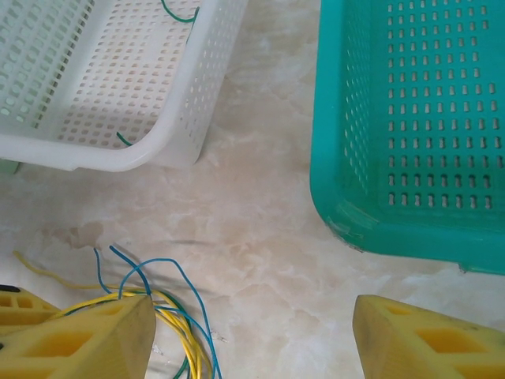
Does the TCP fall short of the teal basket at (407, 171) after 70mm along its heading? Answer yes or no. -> yes
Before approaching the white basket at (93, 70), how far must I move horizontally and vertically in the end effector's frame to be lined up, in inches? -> 7.2in to the left; 1.8in up
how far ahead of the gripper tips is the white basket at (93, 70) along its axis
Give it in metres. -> approx. 0.313m
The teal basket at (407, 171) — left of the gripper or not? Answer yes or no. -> no
